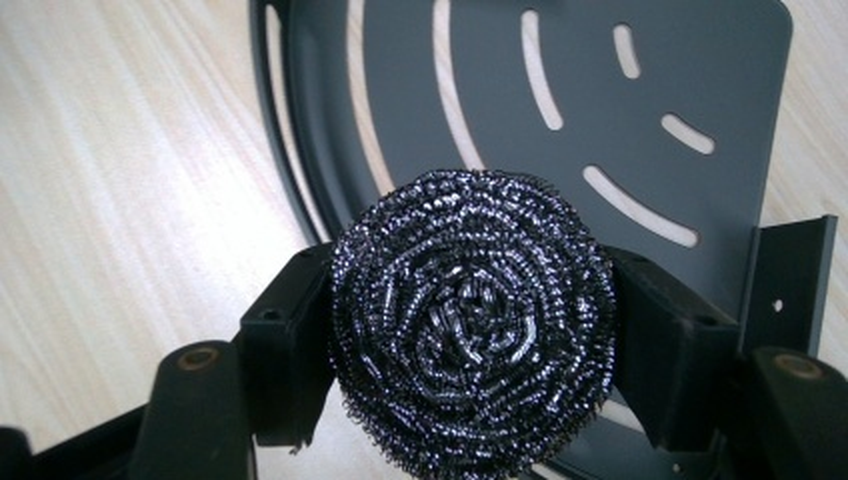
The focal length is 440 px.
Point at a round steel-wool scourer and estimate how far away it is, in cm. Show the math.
Location: (473, 345)
Endpoints: (335, 324), (613, 324)
Apparent span = 613 - 335 = 278 px
Real span ≈ 5.0 cm
Depth = focal length × real span / apparent span = 440 × 5.0 / 278 = 7.9 cm
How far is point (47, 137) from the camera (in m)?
0.211
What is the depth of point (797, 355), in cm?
6.3
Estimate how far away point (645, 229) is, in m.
0.187
